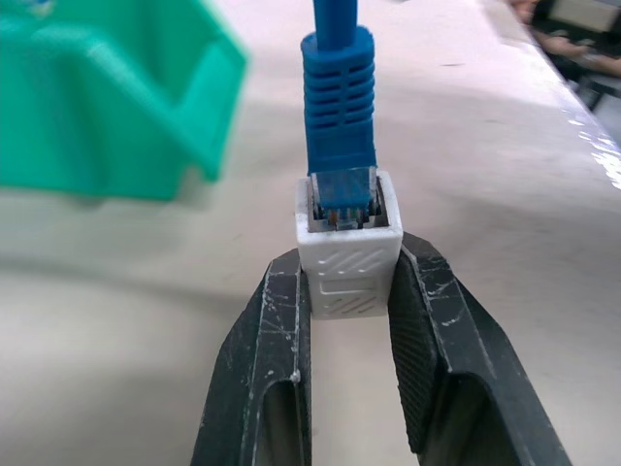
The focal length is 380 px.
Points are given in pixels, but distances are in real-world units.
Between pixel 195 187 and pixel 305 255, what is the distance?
0.123 meters

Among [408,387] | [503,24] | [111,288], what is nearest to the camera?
[408,387]

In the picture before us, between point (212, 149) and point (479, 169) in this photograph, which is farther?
point (479, 169)

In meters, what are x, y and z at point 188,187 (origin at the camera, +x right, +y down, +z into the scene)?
(-0.059, -0.022, 0.186)

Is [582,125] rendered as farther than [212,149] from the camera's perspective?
Yes

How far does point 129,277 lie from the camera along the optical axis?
0.145m

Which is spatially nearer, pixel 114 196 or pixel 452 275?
pixel 452 275

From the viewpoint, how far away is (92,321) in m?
0.131

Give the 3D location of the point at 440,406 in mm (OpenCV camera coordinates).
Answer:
(21, 28, 61)

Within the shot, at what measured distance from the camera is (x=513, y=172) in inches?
8.82

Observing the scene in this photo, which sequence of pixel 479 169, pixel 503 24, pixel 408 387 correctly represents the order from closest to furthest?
pixel 408 387
pixel 479 169
pixel 503 24

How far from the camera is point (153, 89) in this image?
5.50 inches

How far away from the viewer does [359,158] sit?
0.075 metres

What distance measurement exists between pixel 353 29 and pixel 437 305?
2.02 inches

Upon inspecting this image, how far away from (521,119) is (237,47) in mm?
204

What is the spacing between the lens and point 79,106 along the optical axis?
0.141m

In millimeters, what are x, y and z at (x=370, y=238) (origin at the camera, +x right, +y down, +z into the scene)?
(12, 1, 77)

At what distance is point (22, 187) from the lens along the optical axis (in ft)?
0.566

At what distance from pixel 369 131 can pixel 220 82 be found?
0.492ft

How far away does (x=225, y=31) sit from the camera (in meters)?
0.219

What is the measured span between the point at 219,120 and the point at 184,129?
3.4 centimetres

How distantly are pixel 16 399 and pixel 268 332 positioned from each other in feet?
0.319

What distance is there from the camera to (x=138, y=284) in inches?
5.62
